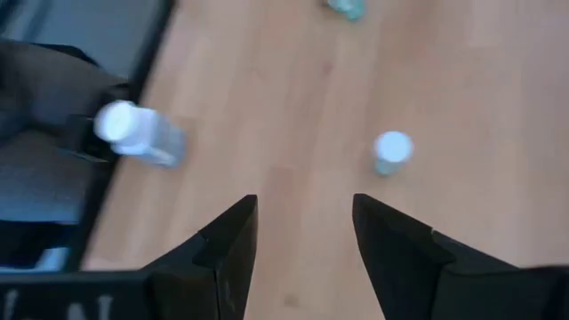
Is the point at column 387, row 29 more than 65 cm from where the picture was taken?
No
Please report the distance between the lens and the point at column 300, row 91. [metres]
Close to 0.33 m.
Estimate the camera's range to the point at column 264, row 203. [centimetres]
Roughly 30 cm from the viewpoint.
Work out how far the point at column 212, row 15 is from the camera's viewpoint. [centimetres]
Somewhere near 39 cm.
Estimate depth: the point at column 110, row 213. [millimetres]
338 mm or so.
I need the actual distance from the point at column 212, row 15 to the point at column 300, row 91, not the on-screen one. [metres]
It comes to 0.18 m.
